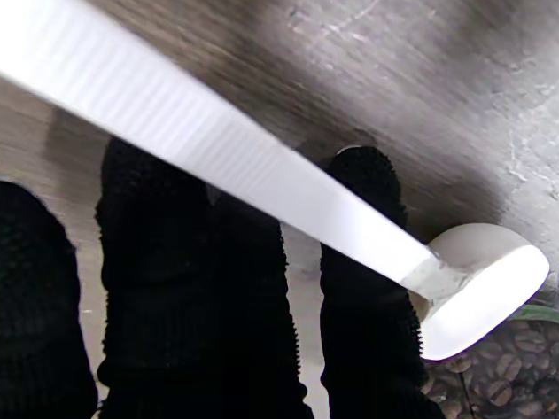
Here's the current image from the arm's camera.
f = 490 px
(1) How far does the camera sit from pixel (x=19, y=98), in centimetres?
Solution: Close to 8.4 cm.
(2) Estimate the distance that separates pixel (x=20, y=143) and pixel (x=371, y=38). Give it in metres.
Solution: Looks like 0.069 m.
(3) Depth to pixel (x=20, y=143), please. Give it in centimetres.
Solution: About 9.2 cm.
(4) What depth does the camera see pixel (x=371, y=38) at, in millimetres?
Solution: Maybe 89 mm.
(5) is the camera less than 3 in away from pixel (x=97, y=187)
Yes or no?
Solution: no
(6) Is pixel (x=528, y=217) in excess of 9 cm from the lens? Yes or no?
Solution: yes
